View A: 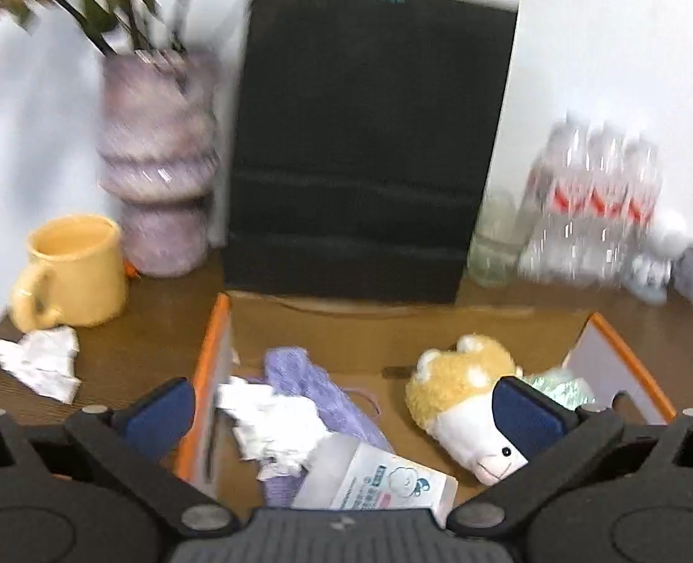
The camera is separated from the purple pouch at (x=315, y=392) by 330 millimetres.
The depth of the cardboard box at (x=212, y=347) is 296 millimetres.
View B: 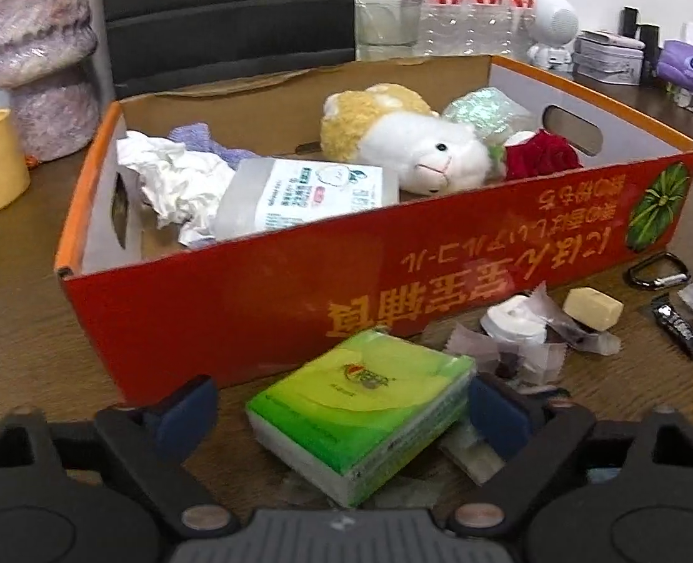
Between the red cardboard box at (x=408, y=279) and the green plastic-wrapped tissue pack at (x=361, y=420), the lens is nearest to the green plastic-wrapped tissue pack.
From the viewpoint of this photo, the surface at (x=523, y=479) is 70 millimetres away.
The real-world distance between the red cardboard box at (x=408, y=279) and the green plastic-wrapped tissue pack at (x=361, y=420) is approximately 63 millimetres.
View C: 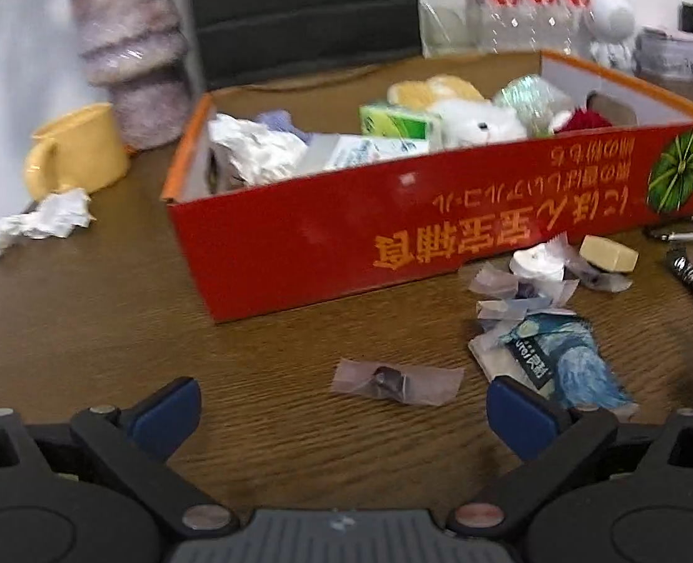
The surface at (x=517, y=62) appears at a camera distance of 403 millimetres.
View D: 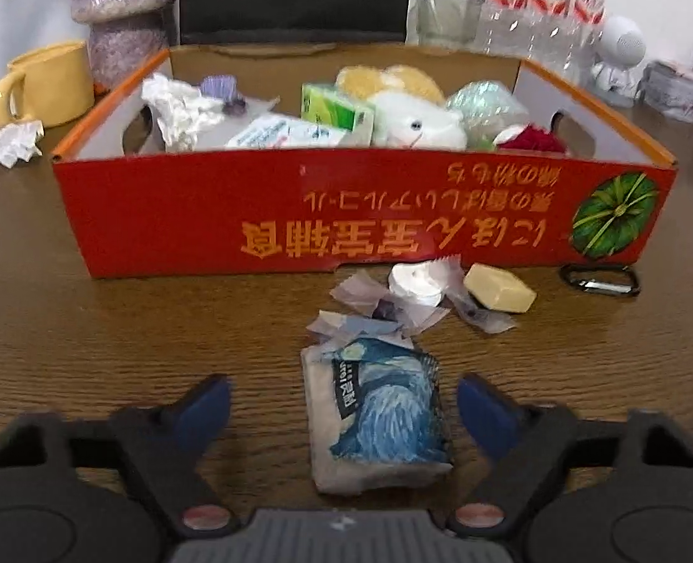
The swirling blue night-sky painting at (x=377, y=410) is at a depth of 150 millimetres.
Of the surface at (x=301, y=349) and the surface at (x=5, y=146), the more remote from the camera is the surface at (x=5, y=146).
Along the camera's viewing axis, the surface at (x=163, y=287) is 224 millimetres out.
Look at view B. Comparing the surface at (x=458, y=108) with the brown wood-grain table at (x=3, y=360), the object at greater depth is the surface at (x=458, y=108).
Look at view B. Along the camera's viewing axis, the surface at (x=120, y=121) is 288 millimetres out.
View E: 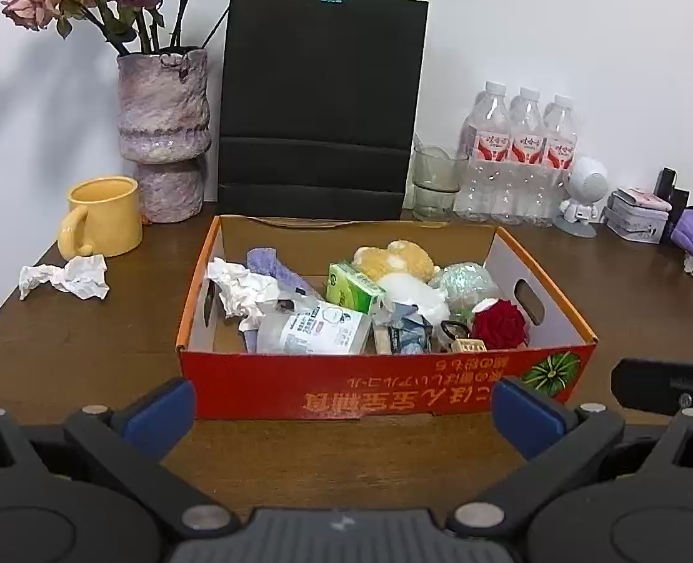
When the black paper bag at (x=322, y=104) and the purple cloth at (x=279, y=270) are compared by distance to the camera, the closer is the purple cloth.
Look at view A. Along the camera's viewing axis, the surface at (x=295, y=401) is 297 millimetres out.
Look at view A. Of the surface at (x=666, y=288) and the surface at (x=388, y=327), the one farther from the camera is the surface at (x=666, y=288).
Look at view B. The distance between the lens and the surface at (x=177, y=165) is 239 millimetres.
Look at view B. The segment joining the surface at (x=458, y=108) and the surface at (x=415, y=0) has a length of 323 millimetres.
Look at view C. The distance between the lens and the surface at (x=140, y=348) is 230 millimetres.
